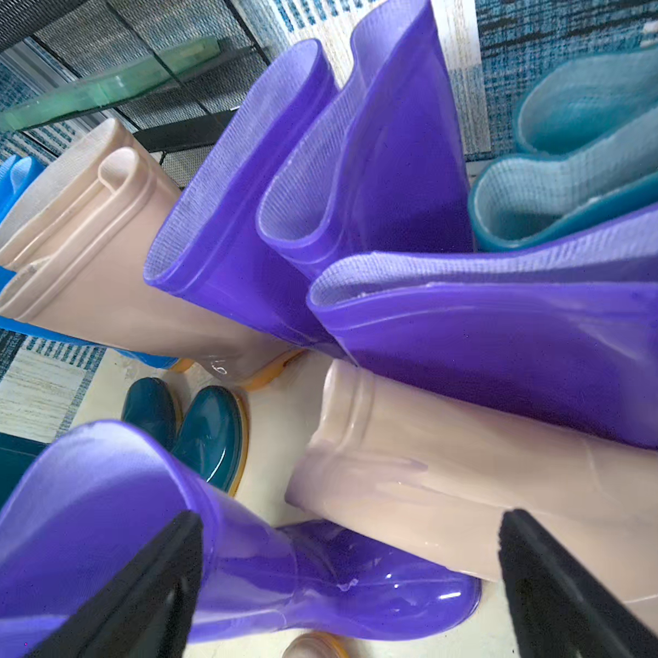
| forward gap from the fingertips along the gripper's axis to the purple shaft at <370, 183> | 13.7 centimeters |
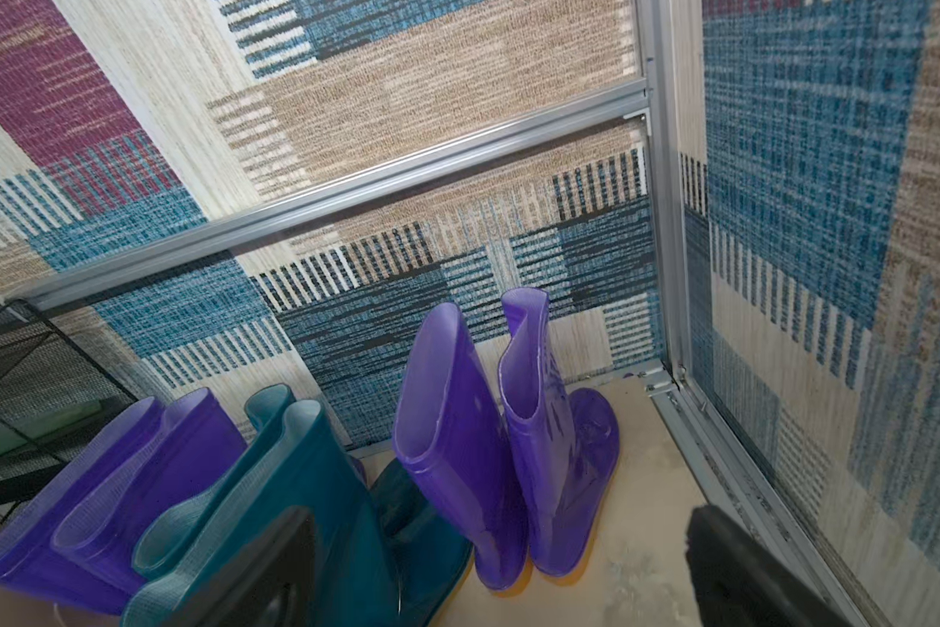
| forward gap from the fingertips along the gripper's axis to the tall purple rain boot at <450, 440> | 16.0 centimeters |
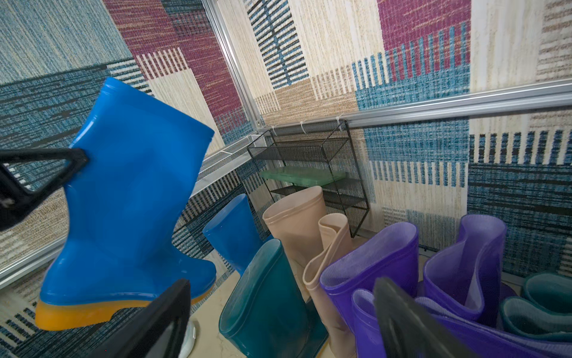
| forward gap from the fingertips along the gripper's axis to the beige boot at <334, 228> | 24.6 centimeters |
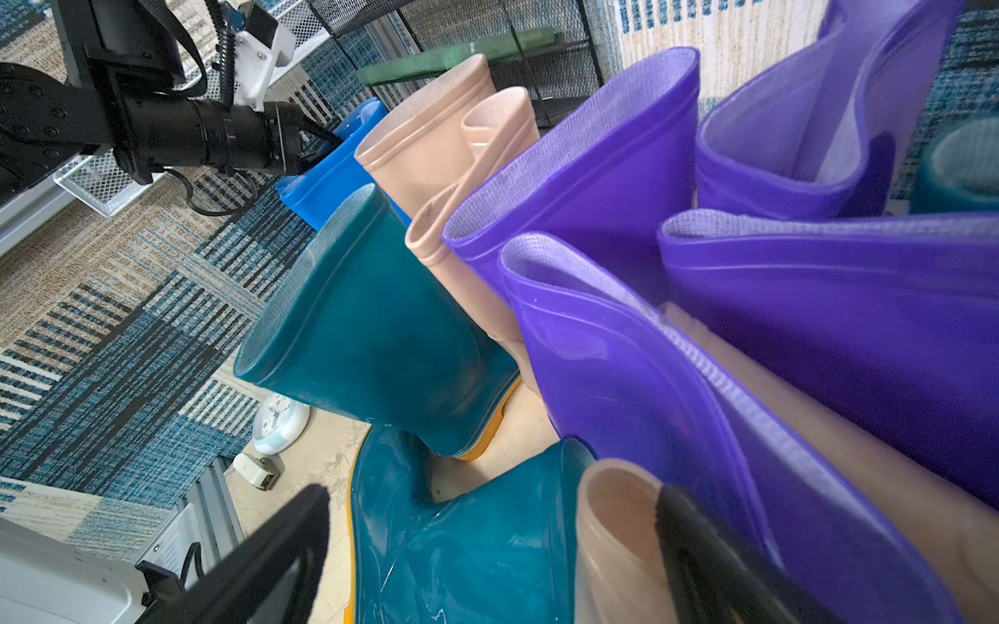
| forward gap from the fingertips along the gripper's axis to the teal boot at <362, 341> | 17.2 centimeters |
